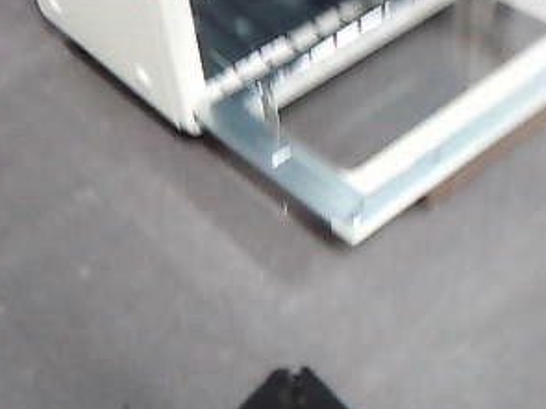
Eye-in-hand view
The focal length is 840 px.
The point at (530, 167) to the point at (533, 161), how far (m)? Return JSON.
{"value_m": 0.007}
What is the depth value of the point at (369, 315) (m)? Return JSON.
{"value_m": 0.504}
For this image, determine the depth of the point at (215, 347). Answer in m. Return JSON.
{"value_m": 0.501}
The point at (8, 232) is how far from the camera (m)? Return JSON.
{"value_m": 0.575}
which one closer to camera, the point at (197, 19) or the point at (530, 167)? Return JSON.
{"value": "point at (530, 167)"}
